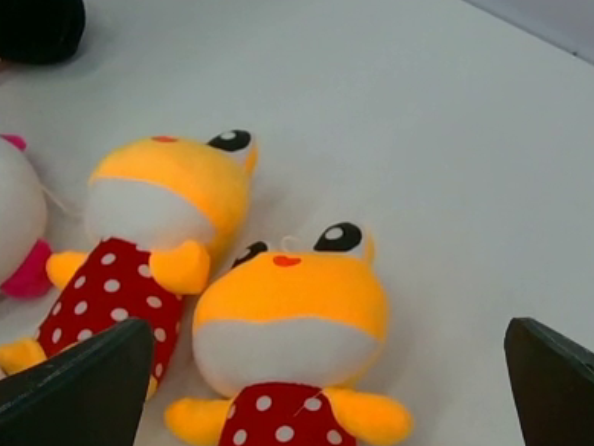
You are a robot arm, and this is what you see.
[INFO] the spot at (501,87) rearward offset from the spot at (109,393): 0.424 m
